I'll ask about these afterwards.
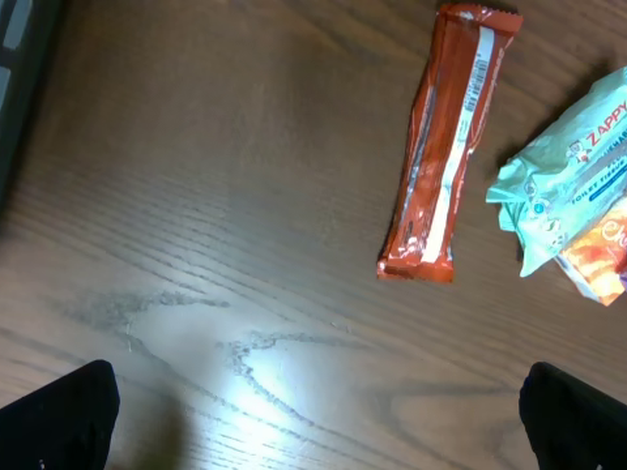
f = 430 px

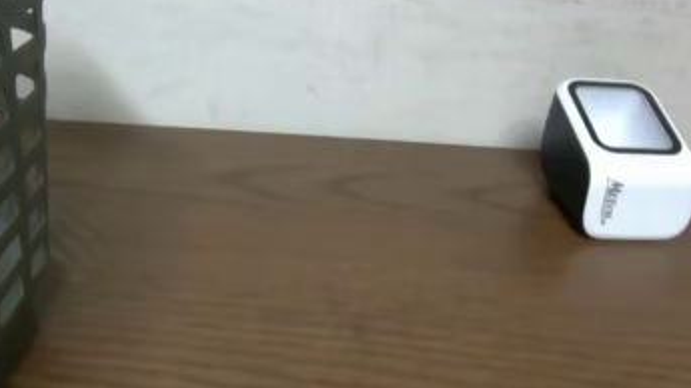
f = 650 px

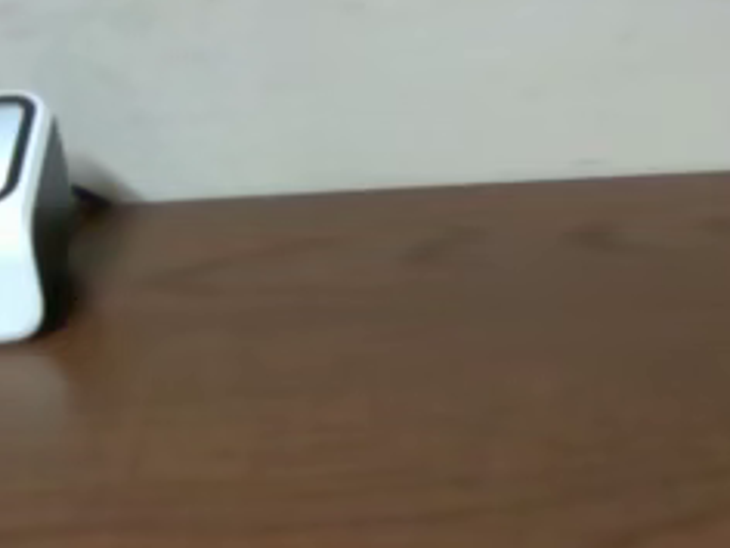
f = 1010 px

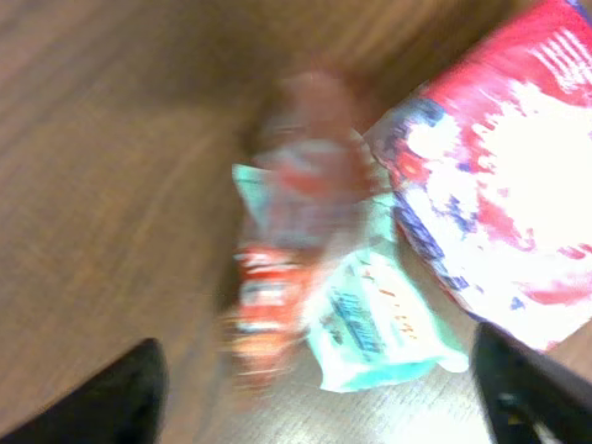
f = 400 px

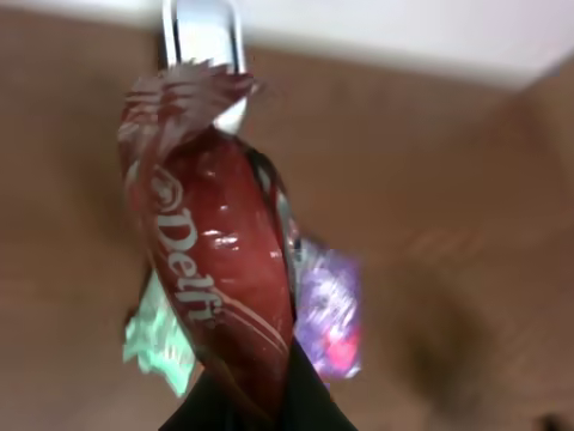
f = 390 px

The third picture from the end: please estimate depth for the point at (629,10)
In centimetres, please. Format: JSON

{"estimate_cm": 56.9}

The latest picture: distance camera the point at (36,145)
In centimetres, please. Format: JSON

{"estimate_cm": 36.9}

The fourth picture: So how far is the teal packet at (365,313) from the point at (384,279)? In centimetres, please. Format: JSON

{"estimate_cm": 2.1}

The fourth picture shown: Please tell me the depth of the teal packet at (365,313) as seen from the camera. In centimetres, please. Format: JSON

{"estimate_cm": 18.6}

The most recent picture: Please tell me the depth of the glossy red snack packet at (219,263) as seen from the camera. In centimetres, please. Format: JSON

{"estimate_cm": 6.8}

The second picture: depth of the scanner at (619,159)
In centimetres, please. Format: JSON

{"estimate_cm": 47.7}

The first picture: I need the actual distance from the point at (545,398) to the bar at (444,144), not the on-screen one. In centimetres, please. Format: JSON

{"estimate_cm": 19.6}

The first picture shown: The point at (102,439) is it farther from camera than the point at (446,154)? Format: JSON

{"estimate": false}

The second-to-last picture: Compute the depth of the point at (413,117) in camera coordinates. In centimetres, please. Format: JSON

{"estimate_cm": 18.4}

